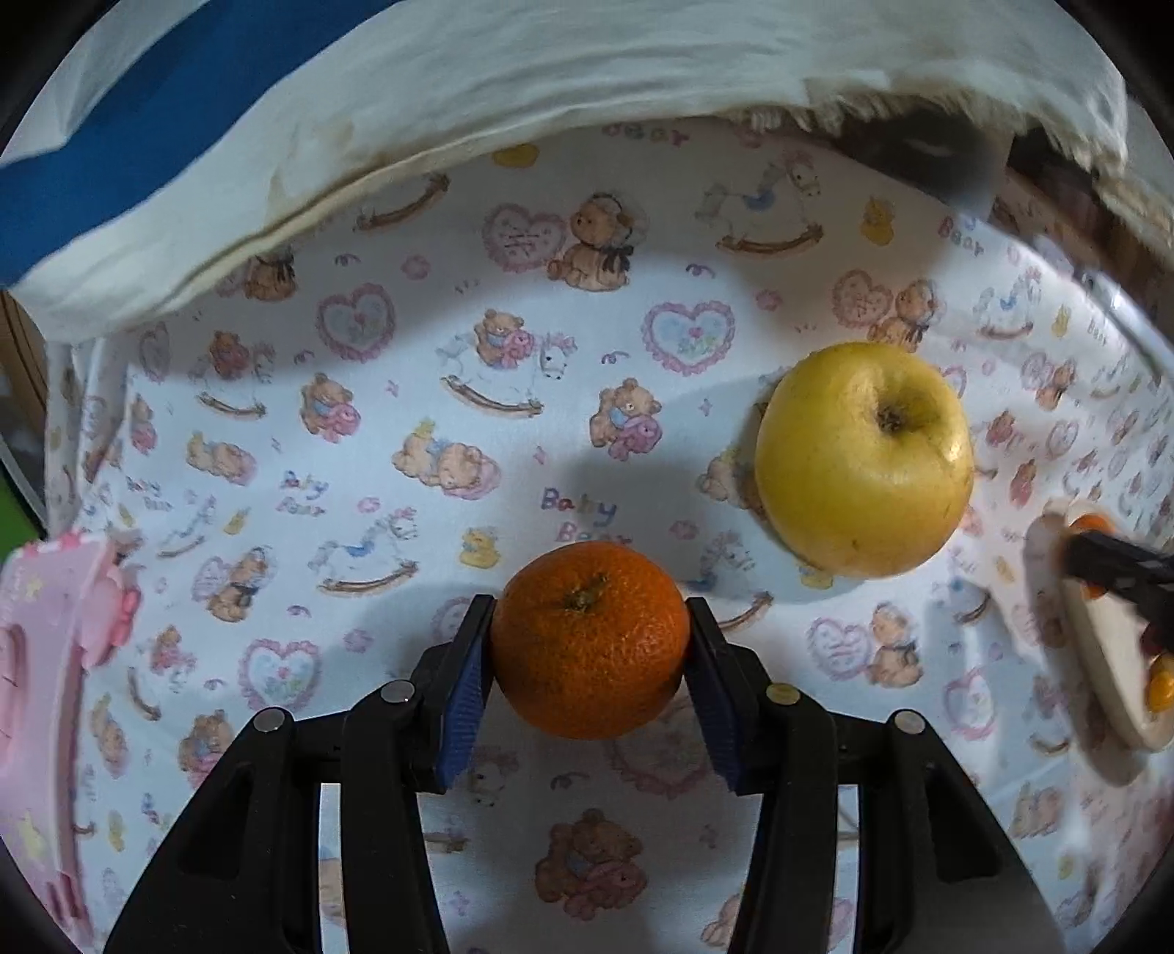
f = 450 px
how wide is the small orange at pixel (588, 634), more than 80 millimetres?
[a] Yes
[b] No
b
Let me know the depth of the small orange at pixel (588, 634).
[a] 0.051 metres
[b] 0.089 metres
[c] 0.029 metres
b
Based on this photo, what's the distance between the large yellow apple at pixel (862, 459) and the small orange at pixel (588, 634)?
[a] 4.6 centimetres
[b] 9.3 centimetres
b
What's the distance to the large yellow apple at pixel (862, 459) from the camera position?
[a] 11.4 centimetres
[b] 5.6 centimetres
a
